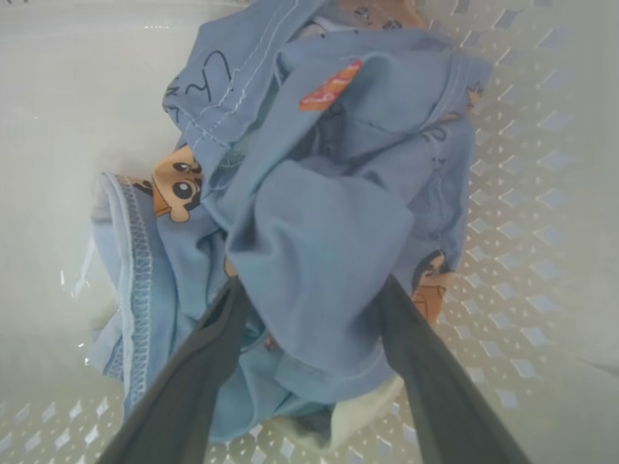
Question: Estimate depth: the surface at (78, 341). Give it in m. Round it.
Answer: 0.18

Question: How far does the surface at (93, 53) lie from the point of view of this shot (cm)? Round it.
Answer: 16

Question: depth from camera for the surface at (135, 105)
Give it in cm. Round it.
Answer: 17

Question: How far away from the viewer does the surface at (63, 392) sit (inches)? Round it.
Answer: 6

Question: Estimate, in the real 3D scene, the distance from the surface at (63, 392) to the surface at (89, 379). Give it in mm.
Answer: 12

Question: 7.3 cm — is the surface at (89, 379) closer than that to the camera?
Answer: No.

